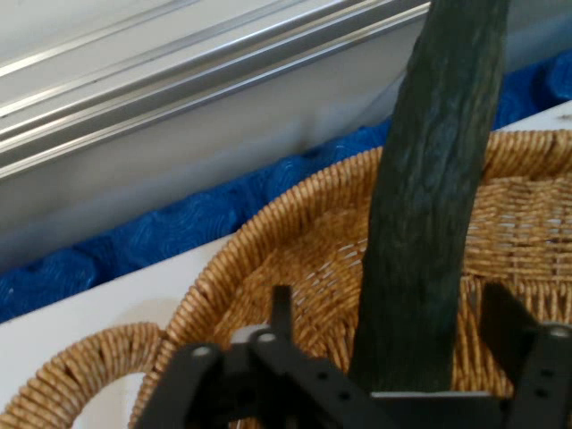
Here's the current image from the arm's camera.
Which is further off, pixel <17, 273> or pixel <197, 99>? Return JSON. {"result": "pixel <17, 273>"}
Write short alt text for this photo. Long dark green vegetable over a wicker basket
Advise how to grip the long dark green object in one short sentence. Close the jaws gently around its sides so the skin isn't bruised.
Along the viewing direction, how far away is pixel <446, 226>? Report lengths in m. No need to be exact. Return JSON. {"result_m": 0.18}
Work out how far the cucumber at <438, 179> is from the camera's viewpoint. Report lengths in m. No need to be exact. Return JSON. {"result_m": 0.18}
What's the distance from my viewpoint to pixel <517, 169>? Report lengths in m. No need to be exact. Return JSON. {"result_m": 0.23}
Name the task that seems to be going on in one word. Grasping
